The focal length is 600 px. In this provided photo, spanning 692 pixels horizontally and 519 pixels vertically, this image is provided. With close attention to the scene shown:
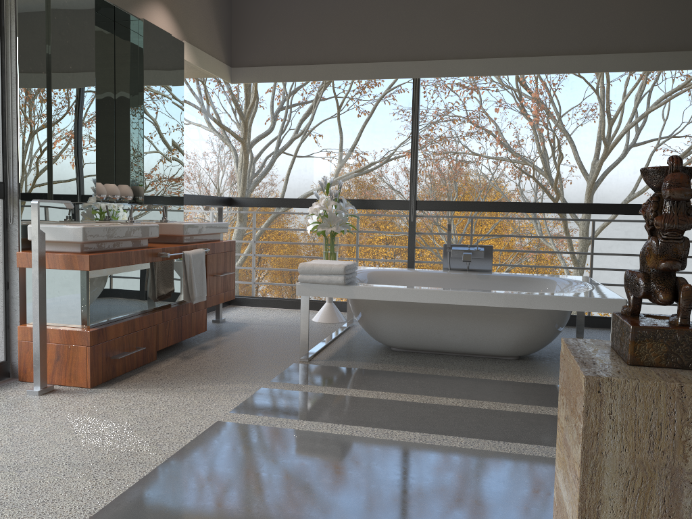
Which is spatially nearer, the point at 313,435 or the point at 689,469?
the point at 689,469

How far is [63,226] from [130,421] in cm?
115

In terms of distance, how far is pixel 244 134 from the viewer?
57.6 feet

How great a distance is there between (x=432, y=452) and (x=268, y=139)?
636 cm

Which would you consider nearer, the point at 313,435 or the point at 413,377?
the point at 313,435

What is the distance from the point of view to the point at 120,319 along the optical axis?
3.48m

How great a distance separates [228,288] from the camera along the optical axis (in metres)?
4.81

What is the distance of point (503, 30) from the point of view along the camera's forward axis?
522 cm

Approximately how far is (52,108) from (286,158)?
15.3ft

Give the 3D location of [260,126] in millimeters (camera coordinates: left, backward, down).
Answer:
(1182, -8287, -1763)

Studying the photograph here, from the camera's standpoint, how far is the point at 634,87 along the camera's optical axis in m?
15.2

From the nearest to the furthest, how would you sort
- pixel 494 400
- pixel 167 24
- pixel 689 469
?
pixel 689 469 < pixel 494 400 < pixel 167 24

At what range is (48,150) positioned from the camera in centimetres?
345

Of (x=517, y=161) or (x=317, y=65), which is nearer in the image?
(x=317, y=65)

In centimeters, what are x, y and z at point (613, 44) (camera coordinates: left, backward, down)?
(-225, -503, -175)

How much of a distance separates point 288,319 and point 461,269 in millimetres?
1569

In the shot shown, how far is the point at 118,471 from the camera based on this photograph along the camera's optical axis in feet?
7.16

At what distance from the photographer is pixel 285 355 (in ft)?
13.0

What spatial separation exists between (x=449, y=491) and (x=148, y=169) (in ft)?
10.8

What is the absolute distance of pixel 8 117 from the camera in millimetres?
3229

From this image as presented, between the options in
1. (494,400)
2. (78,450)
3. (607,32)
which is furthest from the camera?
(607,32)

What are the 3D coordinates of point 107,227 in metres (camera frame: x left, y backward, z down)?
(1.33, -3.35, -0.15)

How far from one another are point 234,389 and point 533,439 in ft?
5.04
